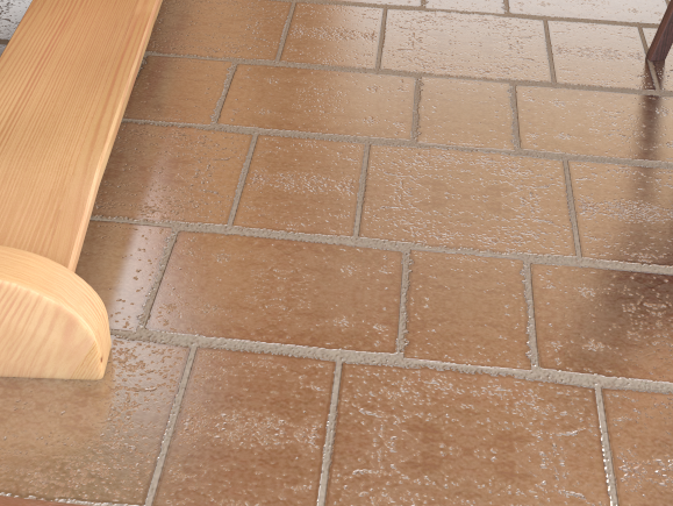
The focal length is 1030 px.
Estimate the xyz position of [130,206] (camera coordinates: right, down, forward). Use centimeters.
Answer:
(-50, -11, 248)

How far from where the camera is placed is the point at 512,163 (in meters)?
2.69

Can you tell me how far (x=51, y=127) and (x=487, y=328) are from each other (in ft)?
3.60

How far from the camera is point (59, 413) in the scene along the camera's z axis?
1962 mm

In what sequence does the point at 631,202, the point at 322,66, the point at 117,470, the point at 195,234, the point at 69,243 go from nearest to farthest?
the point at 117,470, the point at 69,243, the point at 195,234, the point at 631,202, the point at 322,66

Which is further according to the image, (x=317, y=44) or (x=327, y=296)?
(x=317, y=44)

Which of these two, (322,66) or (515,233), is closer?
(515,233)

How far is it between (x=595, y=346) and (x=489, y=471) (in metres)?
0.43

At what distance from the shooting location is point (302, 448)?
1923 mm

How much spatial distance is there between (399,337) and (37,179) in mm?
851

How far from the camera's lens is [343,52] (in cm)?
313

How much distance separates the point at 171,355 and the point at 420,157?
939mm

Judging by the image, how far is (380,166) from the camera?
8.72ft

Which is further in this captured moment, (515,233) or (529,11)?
(529,11)

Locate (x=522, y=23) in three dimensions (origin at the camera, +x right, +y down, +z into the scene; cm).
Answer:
(60, -74, 333)

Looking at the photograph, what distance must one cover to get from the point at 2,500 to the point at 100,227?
790 mm

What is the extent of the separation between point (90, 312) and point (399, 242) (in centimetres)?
78

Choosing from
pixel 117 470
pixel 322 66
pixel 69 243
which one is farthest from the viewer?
pixel 322 66

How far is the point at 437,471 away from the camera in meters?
1.89

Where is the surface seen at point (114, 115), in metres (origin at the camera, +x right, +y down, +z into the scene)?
(-0.53, -0.33, 2.43)

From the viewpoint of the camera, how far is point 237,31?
10.5 feet

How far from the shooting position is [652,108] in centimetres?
294

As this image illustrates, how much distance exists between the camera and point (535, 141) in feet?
9.13
